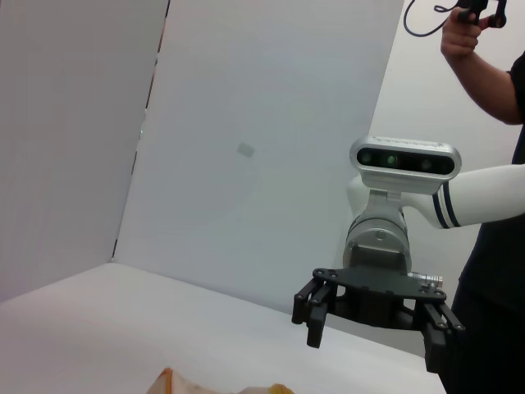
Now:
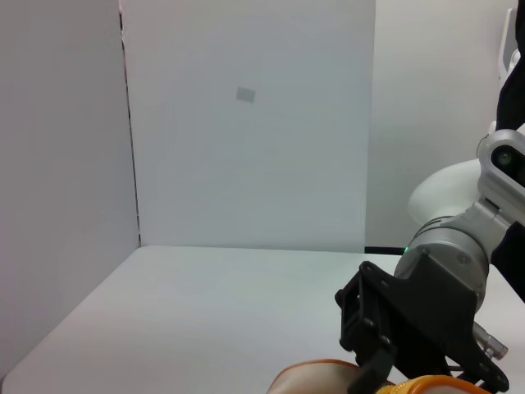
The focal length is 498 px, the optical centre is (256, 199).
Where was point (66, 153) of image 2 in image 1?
[71, 150]
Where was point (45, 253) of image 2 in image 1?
[22, 228]
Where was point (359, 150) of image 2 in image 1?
[334, 225]
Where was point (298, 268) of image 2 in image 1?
[249, 317]
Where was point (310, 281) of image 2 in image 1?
[256, 330]
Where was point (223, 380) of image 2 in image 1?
[144, 380]
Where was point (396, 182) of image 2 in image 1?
hidden
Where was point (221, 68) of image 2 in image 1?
[230, 122]
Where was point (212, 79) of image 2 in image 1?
[220, 129]
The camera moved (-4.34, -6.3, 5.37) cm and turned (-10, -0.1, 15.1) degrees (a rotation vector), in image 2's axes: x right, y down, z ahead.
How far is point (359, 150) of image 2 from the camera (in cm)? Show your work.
Match in image 1: (334, 225)
Lens distortion: small
Corrected for the turn = (334, 225) rotated by (10, 0.1, -15.1) degrees = (328, 117)
Shift in y = 117 - 150 = -33 px
Pixels from centre = 117 - 199 = -82 px
Depth = (focal length * move down - pixels from centre * move ahead) / shift = (498 * (-6.3) - (-82) * 5.37) / (-33) = (-3137.4 - (-440.34)) / (-33) = -2697.06 / (-33) = 81.7 cm
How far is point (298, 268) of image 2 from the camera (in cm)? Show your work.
Match in image 1: (249, 317)
Lens distortion: small
Corrected for the turn = (249, 317) rotated by (10, 0.1, -15.1) degrees = (269, 227)
Shift in y = 227 - 268 = -41 px
Pixels from centre = 227 - 199 = 28 px
Depth = (focal length * move down - pixels from centre * move ahead) / shift = (498 * (-6.3) - 28 * 5.37) / (-41) = (-3137.4 - 150.36) / (-41) = -3287.76 / (-41) = 80.2 cm
